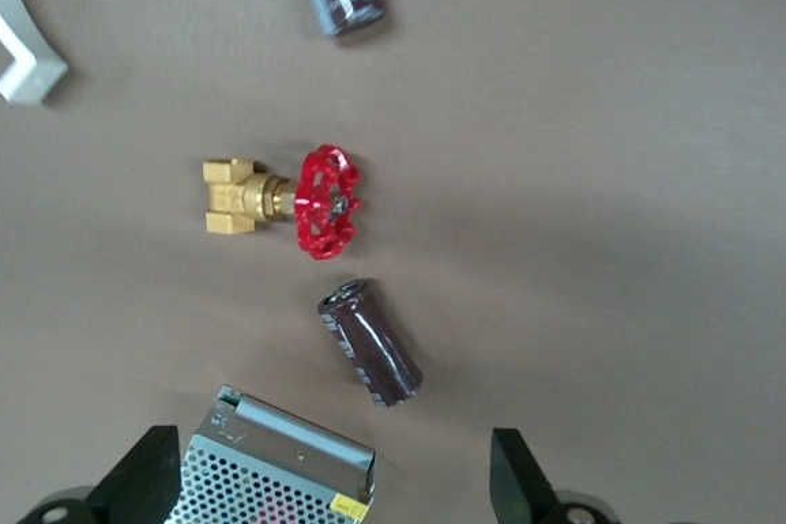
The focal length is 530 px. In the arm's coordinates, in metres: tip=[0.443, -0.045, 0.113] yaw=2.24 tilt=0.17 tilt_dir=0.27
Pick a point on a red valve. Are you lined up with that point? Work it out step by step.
Red valve: at (326, 203)
Where the gripper would land: (359, 338)
Offset right in the picture: about -0.011 m
Offset up in the picture: about 0.069 m
Picture right, in the arm's axes = (cos(yaw), sin(yaw)) = (cos(2.24), sin(2.24)) = (-0.620, 0.784)
Picture up, in the arm's axes = (-sin(yaw), cos(yaw)) = (-0.784, -0.620)
Move = offset right * picture right + offset up * picture up = -0.011 * (-0.620, 0.784) + 0.069 * (-0.784, -0.620) = (-0.047, -0.051) m
Goal = tip + move = (0.443, -0.045) + (-0.047, -0.051) = (0.396, -0.096) m
Length of the move = sqrt((-0.047)^2 + (-0.051)^2) = 0.069 m
Lined up (within 0.02 m)? 0.069 >= 0.02, so no
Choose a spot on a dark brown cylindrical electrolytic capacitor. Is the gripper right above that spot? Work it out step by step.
Dark brown cylindrical electrolytic capacitor: at (353, 313)
Where the gripper would land: (359, 338)
Offset right in the picture: about -0.003 m
Offset up in the picture: about 0.012 m
Picture right, in the arm's axes = (cos(yaw), sin(yaw)) = (cos(2.24), sin(2.24)) = (-0.620, 0.784)
Picture up, in the arm's axes = (-sin(yaw), cos(yaw)) = (-0.784, -0.620)
Move = offset right * picture right + offset up * picture up = -0.003 * (-0.620, 0.784) + 0.012 * (-0.784, -0.620) = (-0.008, -0.010) m
Goal = tip + move = (0.443, -0.045) + (-0.008, -0.010) = (0.435, -0.055) m
Length of the move = sqrt((-0.008)^2 + (-0.010)^2) = 0.013 m
Lined up (within 0.02 m)? 0.013 < 0.02, so yes
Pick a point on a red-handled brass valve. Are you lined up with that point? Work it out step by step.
Red-handled brass valve: at (247, 196)
Where the gripper would land: (359, 338)
Offset right in the picture: about -0.051 m
Offset up in the picture: about 0.070 m
Picture right, in the arm's axes = (cos(yaw), sin(yaw)) = (cos(2.24), sin(2.24)) = (-0.620, 0.784)
Picture up, in the arm's axes = (-sin(yaw), cos(yaw)) = (-0.784, -0.620)
Move = offset right * picture right + offset up * picture up = -0.051 * (-0.620, 0.784) + 0.070 * (-0.784, -0.620) = (-0.023, -0.083) m
Goal = tip + move = (0.443, -0.045) + (-0.023, -0.083) = (0.420, -0.128) m
Length of the move = sqrt((-0.023)^2 + (-0.083)^2) = 0.086 m
Lined up (within 0.02 m)? 0.086 >= 0.02, so no
